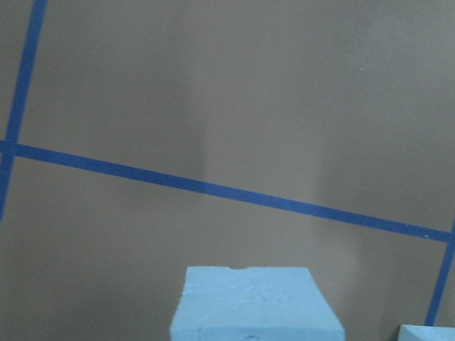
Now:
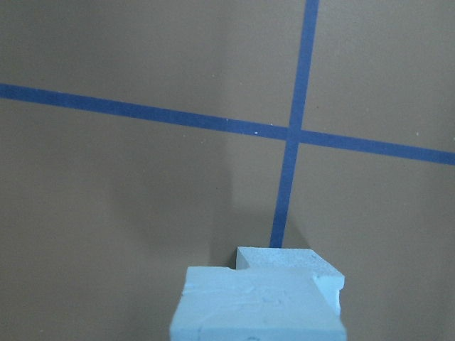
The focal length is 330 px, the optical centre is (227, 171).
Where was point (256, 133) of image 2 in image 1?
[426, 236]
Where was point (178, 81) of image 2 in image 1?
[374, 193]
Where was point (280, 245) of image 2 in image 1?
[432, 323]
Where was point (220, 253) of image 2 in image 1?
[387, 328]
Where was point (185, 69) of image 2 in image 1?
[380, 185]
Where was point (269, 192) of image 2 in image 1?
[429, 282]
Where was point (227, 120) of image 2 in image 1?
[406, 225]
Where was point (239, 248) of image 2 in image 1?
[402, 326]
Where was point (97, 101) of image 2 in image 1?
[311, 206]
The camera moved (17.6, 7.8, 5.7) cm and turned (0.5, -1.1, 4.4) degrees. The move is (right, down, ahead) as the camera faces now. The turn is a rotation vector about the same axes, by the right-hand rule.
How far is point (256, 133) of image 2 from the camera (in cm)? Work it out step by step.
Match in image 1: (426, 236)
Lens distortion: small
Corrected for the turn = (426, 236) rotated by (-0.5, 1.1, -4.4) degrees = (440, 224)
Shift in x = 440 - 256 = 184 px
Pixels from centre = 440 - 227 = 213 px
Depth = (focal length · move right - pixels from centre · move ahead) / shift = (330 · 17.6 - 213 · 5.7) / 184 = (5808 - 1214.1) / 184 = 4593.9 / 184 = 25.0 cm
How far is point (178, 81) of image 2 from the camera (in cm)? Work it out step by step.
Match in image 1: (374, 193)
Lens distortion: small
Corrected for the turn = (374, 193) rotated by (-0.5, 1.1, -4.4) degrees = (383, 184)
Shift in x = 383 - 178 = 205 px
Pixels from centre = 383 - 227 = 156 px
Depth = (focal length · move right - pixels from centre · move ahead) / shift = (330 · 17.6 - 156 · 5.7) / 205 = (5808 - 889.2) / 205 = 4918.8 / 205 = 24.0 cm
